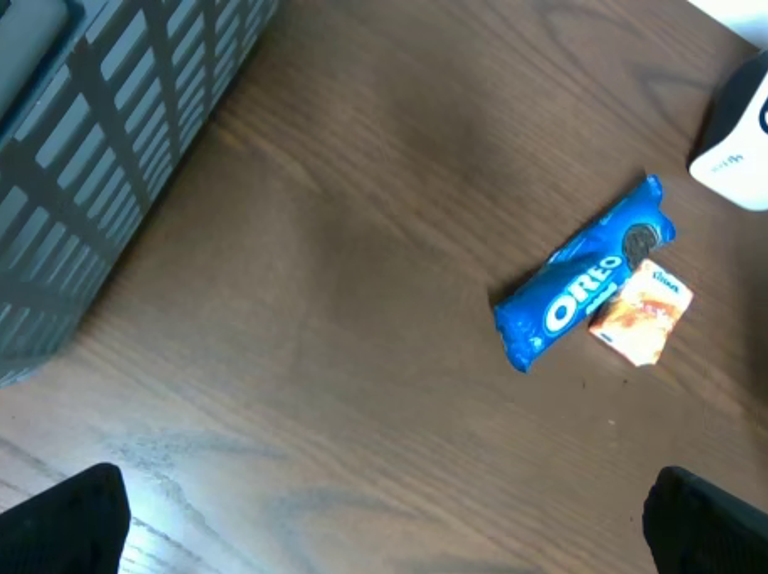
[request] To centre the white-and-orange soft tissue packet at (636, 321), which direction would be productive to pan, right or left?
[reply] Right.
[request] The white-and-orange soft tissue packet at (636, 321) would linger in the frame longest under a pan in which direction, right or left?
[reply] Right.
[request] Which way, right or left, should you tell someone standing in front of the camera and facing it to turn so the blue packet at (590, 266) is straight ahead?
[reply] Left.
[request] If the blue packet at (590, 266) swapped spots with whatever lies at the centre of the frame, would the centre item head left or right?
[reply] Right.
